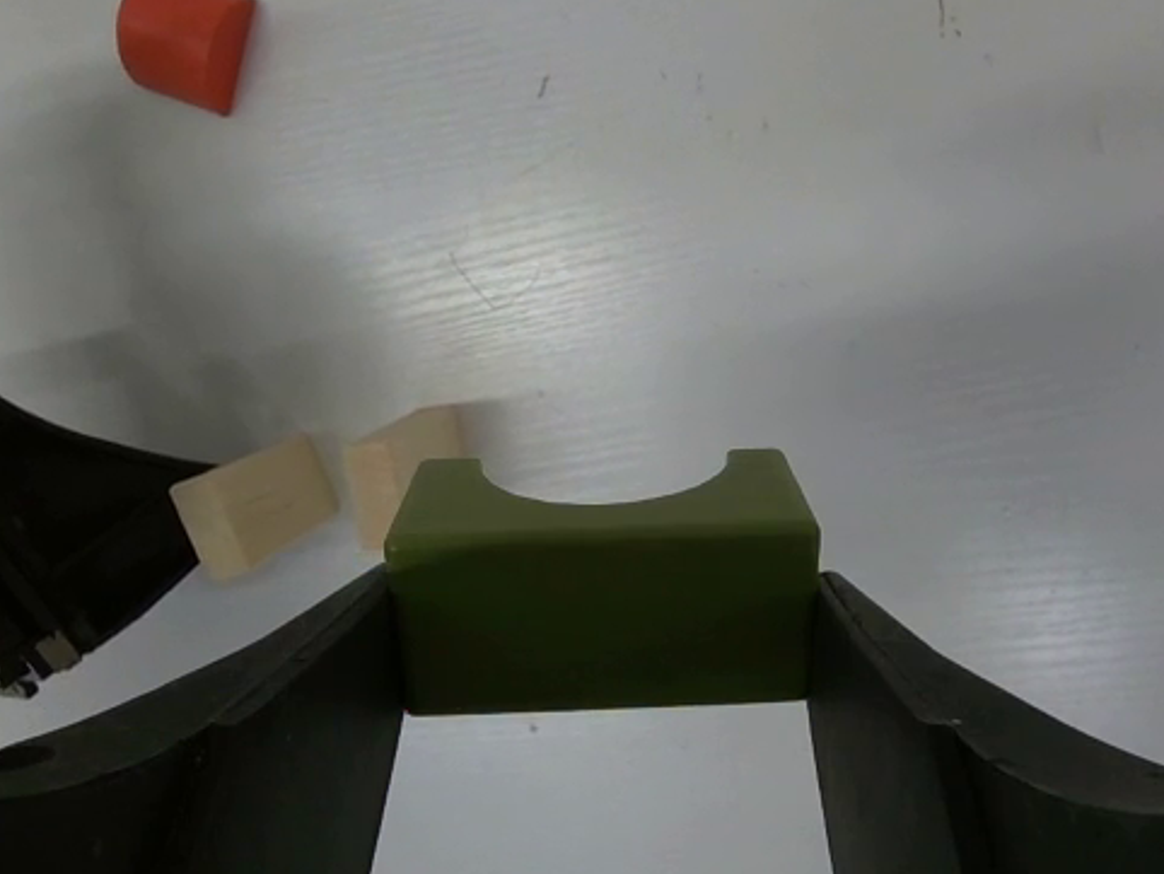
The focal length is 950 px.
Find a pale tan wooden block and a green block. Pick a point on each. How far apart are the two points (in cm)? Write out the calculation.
Pale tan wooden block: at (254, 505), depth ≈ 28.1 cm
Green block: at (674, 597), depth ≈ 13.2 cm
Difference in the image plane ≈ 12.0 cm
Depth difference = 28.1 - 13.2 = 14.9 cm
Total distance = √(difference in the image plane² + depth difference²) = √(12.0² + 14.9²) = 19.1 cm
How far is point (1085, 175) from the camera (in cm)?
27.1
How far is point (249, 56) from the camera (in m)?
0.290
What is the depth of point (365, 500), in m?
0.256
